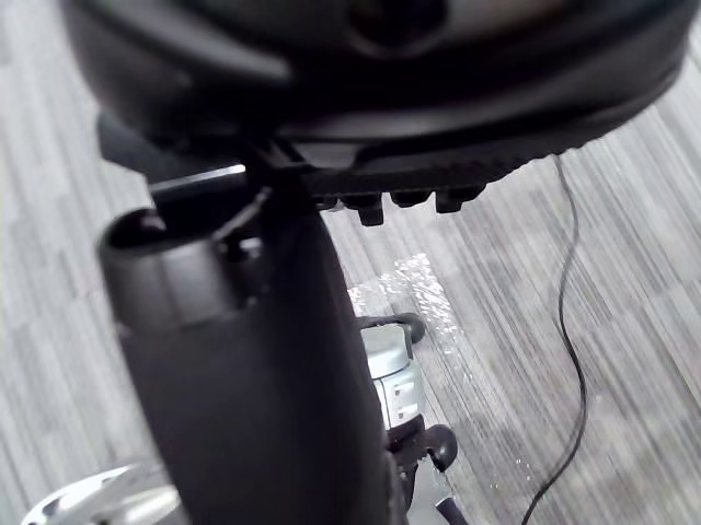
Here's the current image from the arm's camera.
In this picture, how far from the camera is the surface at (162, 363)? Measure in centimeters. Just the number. 5.1
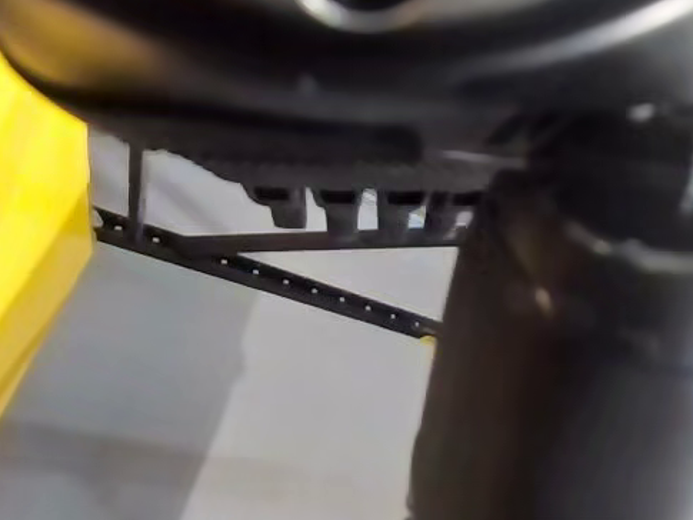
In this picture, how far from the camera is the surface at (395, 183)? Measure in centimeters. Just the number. 7.3
